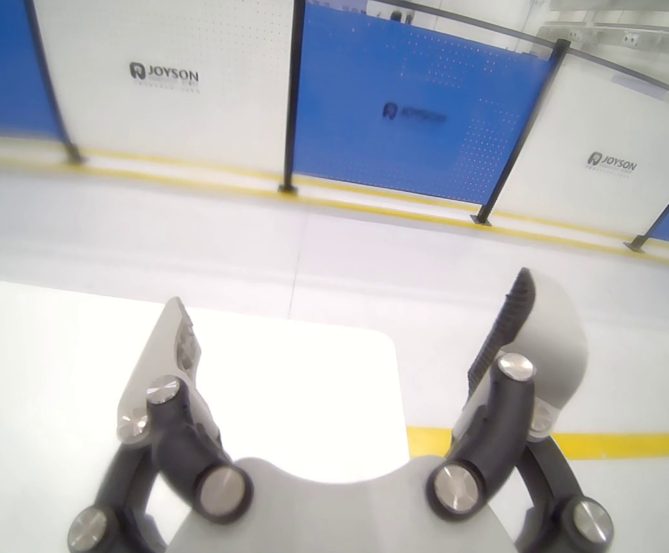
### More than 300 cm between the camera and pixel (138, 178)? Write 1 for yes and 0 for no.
0

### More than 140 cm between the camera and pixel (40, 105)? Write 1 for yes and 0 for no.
1

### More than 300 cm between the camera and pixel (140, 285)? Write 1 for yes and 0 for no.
0

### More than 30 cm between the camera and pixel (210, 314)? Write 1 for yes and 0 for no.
1

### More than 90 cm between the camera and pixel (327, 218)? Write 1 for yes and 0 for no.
1

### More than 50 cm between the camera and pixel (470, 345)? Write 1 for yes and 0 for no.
1

